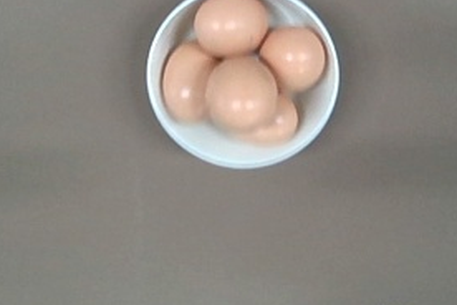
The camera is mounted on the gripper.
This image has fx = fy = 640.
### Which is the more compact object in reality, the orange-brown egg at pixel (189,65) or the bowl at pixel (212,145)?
The orange-brown egg

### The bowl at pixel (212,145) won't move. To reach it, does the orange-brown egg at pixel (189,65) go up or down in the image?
Down

